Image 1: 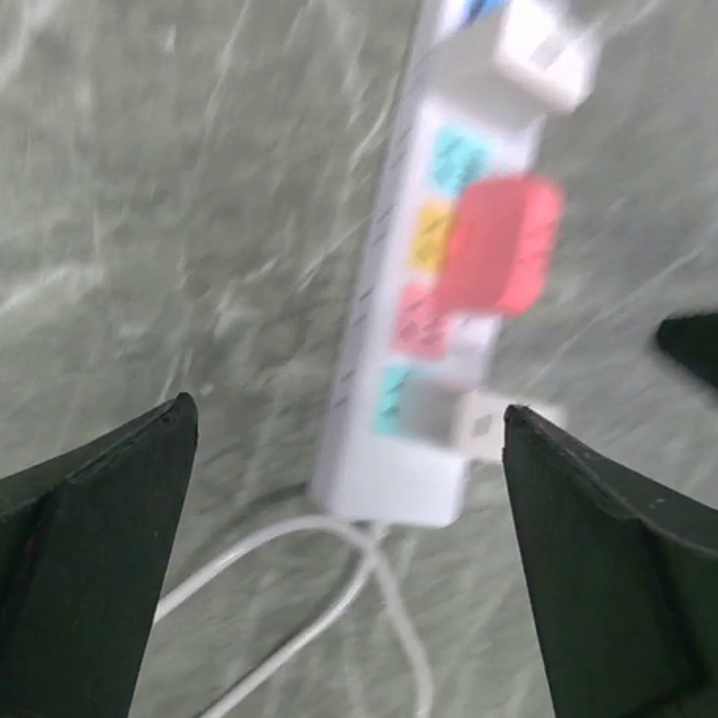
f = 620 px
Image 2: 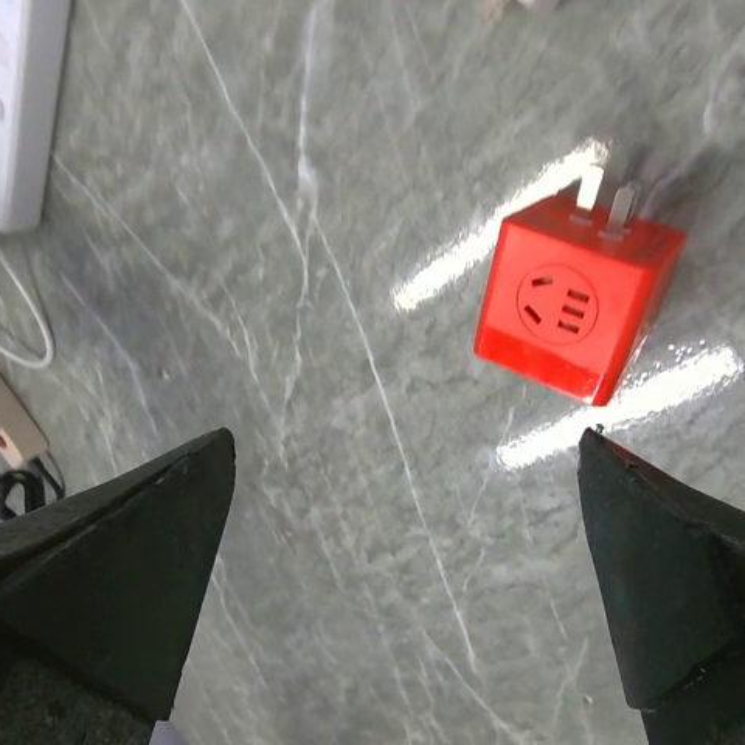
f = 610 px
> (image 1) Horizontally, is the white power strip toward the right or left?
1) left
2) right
2
